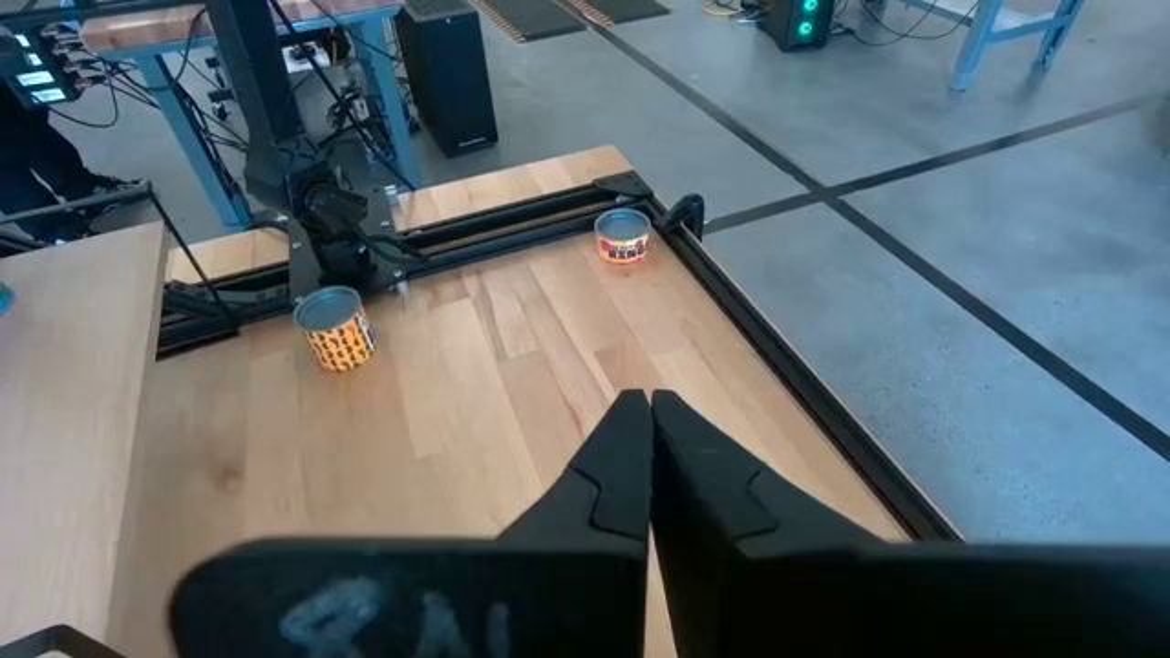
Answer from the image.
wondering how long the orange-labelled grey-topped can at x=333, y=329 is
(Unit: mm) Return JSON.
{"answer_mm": 87}
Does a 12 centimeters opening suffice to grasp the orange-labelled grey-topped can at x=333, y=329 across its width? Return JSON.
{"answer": true}
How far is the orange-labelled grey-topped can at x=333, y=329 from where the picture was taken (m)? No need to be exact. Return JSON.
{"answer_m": 0.56}
